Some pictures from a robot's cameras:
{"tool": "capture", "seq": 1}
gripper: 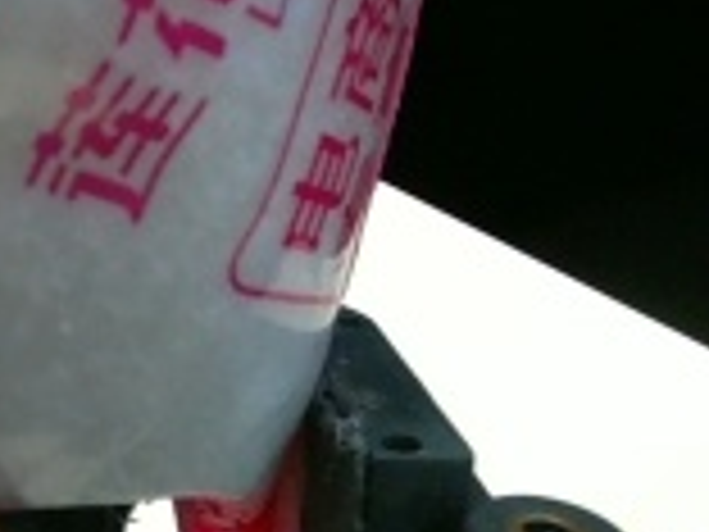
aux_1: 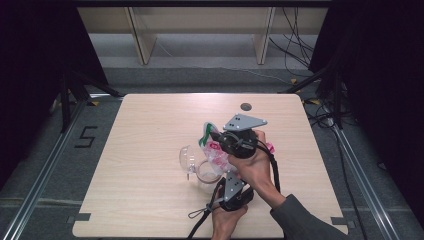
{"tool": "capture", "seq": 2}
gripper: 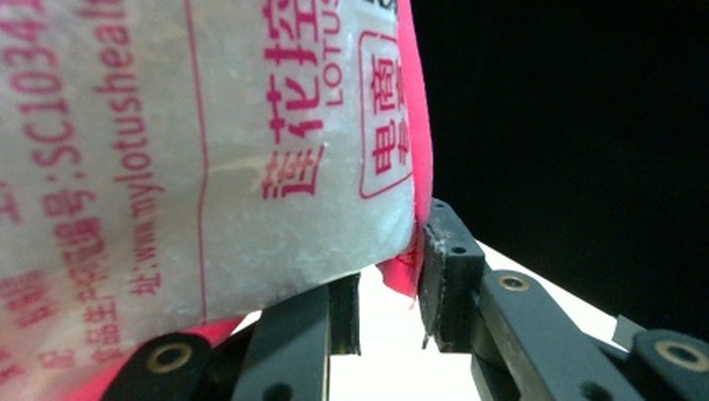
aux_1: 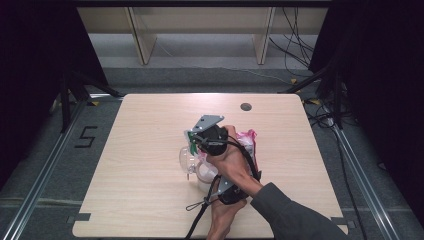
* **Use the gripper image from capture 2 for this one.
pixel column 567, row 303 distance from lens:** 25.5 cm.
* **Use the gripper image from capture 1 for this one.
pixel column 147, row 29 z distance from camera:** 6.0 cm.
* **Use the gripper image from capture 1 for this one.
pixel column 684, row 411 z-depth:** 30.2 cm.
